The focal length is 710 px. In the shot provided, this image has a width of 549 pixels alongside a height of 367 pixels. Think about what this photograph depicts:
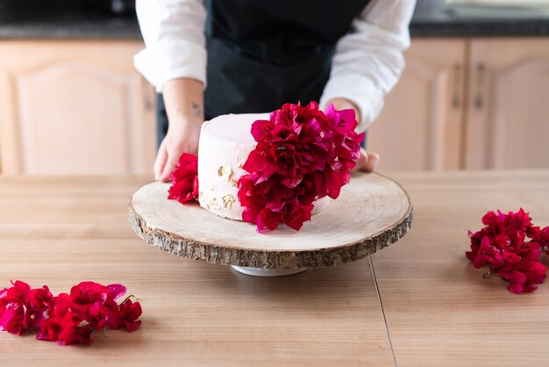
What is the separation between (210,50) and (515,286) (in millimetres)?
963

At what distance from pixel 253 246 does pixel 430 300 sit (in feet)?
0.76

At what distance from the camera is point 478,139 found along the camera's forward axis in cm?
243

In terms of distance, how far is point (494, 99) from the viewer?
241 cm

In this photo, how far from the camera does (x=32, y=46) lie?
92.3 inches

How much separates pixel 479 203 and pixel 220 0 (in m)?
0.69

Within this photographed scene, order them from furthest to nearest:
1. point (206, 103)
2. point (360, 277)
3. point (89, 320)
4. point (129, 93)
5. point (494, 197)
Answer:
1. point (129, 93)
2. point (206, 103)
3. point (494, 197)
4. point (360, 277)
5. point (89, 320)

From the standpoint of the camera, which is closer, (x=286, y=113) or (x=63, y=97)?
(x=286, y=113)

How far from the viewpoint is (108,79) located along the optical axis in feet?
7.76

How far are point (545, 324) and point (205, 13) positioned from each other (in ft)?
2.95

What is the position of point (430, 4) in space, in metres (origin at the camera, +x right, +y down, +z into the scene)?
(0.59, -0.68, 2.69)

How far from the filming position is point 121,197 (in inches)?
51.0

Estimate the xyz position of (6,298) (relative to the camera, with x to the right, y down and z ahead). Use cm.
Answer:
(-31, 13, 82)

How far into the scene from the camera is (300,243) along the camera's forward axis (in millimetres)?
852

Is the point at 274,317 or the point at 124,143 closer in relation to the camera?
the point at 274,317

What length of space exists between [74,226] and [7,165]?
1.50 metres

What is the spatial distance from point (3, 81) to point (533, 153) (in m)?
1.83

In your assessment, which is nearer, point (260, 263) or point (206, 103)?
point (260, 263)

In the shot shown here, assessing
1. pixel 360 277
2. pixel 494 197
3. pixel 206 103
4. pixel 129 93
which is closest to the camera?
pixel 360 277

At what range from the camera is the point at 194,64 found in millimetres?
1313

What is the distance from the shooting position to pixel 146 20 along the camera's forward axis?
137 centimetres

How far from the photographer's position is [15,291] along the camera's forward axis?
2.72ft

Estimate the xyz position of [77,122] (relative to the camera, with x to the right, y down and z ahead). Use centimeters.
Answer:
(-67, -21, 240)
